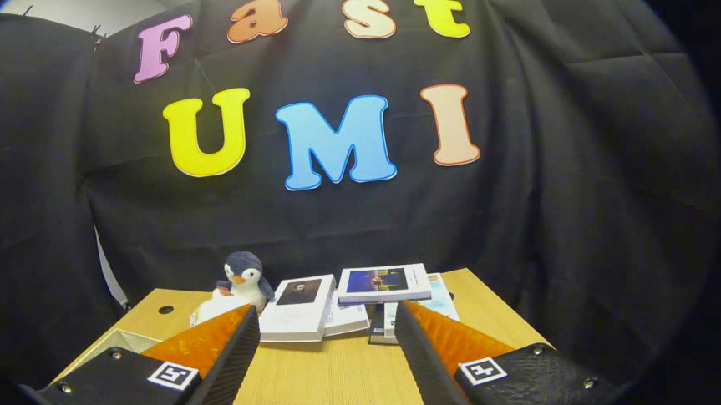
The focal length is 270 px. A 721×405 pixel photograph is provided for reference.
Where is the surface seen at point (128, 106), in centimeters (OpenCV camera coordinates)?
(-88.0, -43.5, 71.0)

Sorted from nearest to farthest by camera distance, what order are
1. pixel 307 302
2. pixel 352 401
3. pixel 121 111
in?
pixel 352 401, pixel 307 302, pixel 121 111

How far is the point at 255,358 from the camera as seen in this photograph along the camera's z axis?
495 mm

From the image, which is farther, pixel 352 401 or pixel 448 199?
pixel 448 199

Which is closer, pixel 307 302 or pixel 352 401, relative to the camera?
pixel 352 401

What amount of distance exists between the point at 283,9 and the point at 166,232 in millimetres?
1047

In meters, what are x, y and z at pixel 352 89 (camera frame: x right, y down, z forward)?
(-0.018, -0.413, 0.809)

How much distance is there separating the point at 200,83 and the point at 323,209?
67.6cm

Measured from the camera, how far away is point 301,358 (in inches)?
19.73

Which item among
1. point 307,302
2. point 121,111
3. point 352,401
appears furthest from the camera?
point 121,111

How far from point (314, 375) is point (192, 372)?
514 mm

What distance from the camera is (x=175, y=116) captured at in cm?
75.7

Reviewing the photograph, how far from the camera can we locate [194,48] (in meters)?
0.71

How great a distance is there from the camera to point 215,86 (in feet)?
2.49

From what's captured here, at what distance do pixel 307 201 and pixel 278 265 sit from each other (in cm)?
27.8

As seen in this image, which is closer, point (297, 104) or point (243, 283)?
point (243, 283)

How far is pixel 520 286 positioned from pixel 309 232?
85.6 centimetres

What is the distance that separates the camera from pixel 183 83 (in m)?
0.74

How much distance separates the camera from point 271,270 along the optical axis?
0.90 m

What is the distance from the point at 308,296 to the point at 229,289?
0.745 ft

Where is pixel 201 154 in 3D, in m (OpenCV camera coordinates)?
(-0.529, -0.186, 0.799)

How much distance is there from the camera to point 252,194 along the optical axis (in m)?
0.85

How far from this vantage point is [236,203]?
2.772 feet
